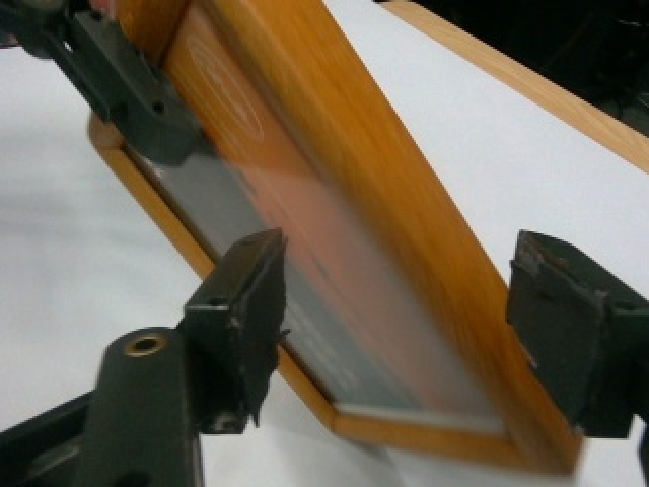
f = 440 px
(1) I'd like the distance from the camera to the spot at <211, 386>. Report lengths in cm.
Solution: around 6.9 cm
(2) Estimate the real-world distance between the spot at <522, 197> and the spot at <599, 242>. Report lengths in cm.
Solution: around 6.1 cm
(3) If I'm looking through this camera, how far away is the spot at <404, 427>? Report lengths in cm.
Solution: around 16.9 cm
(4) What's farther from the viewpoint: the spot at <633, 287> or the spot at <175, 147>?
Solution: the spot at <633, 287>
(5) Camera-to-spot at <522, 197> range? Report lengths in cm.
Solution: around 32.3 cm
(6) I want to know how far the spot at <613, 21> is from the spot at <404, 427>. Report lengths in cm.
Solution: around 166.5 cm
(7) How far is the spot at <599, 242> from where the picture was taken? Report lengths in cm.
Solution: around 29.4 cm
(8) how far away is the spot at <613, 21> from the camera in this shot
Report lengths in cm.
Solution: around 133.8 cm
